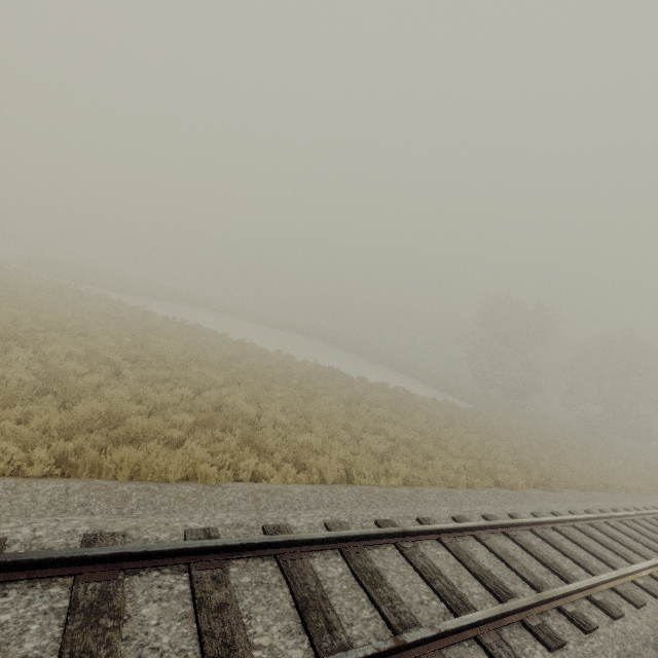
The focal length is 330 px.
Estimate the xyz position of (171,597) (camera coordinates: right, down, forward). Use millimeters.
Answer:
(-1608, 2739, 3352)

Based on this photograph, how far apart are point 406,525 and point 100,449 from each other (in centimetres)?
601

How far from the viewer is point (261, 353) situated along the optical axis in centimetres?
2092

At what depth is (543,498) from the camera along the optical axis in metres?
10.7

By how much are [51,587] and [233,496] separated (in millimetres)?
2687

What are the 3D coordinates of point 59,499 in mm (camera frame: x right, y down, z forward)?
(-3528, 2224, 4301)

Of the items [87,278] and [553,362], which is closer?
[87,278]

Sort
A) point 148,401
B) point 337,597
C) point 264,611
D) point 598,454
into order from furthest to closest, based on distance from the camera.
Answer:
point 598,454, point 148,401, point 337,597, point 264,611

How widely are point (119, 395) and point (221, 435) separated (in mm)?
2598

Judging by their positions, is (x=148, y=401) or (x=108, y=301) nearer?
(x=148, y=401)

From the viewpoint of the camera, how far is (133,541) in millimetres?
3863

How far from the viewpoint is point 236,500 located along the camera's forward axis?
547cm

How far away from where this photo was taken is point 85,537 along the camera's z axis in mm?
3648

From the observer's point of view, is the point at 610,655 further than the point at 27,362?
No

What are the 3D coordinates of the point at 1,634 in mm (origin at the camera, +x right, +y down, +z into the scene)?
(-2605, 2433, 2617)

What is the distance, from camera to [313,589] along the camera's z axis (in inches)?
156

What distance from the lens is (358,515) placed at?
19.5 ft

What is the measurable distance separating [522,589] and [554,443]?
2124 cm

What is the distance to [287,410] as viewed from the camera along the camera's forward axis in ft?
37.9

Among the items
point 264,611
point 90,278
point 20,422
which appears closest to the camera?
point 264,611

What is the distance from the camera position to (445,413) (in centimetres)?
2184
